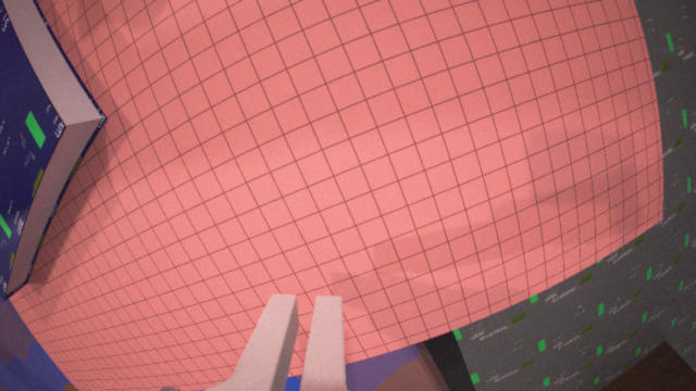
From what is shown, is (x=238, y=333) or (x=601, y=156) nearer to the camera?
(x=601, y=156)

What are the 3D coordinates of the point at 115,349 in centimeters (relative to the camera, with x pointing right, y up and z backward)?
(-14.1, -9.4, -14.5)

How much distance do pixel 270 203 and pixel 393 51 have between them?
6.8 centimetres

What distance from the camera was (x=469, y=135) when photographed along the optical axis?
10.6 cm

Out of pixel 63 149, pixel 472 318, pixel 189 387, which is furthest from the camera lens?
pixel 189 387

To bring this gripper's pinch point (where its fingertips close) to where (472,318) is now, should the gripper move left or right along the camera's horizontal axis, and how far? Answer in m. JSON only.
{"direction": "right", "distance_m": 0.069}

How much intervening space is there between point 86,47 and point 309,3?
0.320 feet

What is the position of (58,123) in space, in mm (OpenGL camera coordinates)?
(-102, 26, -80)

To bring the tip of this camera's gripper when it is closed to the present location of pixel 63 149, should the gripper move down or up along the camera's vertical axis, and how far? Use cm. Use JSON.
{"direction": "up", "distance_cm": 5.6}

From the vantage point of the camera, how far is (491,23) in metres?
0.094

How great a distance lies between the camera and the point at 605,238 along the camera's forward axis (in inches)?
4.67

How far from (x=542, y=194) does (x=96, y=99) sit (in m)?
0.186

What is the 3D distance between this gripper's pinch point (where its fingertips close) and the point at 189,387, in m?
0.122

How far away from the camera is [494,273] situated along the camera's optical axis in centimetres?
12.3

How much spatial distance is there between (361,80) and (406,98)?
1.6 cm

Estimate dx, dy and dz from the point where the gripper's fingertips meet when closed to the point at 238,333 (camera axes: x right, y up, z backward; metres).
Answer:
(-0.038, -0.027, -0.036)

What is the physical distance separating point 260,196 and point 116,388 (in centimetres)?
19.7

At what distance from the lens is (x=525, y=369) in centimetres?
117.5

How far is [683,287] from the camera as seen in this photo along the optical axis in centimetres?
107.4

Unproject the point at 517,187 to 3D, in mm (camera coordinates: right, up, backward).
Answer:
(64, 3, -112)

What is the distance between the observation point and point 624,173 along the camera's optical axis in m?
0.109

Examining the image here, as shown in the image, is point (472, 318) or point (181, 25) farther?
point (472, 318)

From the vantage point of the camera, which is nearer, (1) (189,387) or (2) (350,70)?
(2) (350,70)

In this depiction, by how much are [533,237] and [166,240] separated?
6.03 inches

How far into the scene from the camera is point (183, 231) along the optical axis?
0.119 metres

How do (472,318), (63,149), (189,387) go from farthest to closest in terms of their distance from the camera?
(189,387), (472,318), (63,149)

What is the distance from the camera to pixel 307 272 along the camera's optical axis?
123 millimetres
